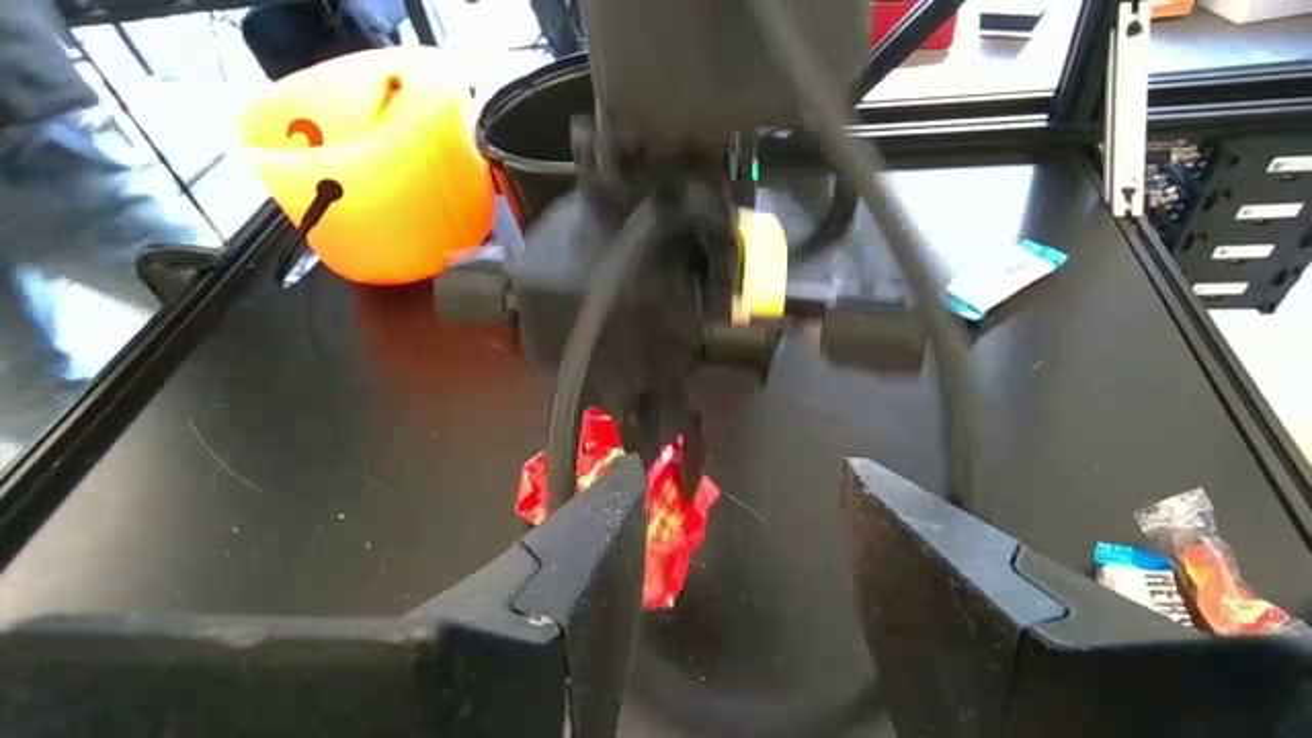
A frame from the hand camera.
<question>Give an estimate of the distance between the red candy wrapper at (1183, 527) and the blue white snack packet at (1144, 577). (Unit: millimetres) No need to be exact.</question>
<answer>29 millimeters</answer>
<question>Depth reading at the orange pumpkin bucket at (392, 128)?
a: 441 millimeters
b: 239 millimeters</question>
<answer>a</answer>
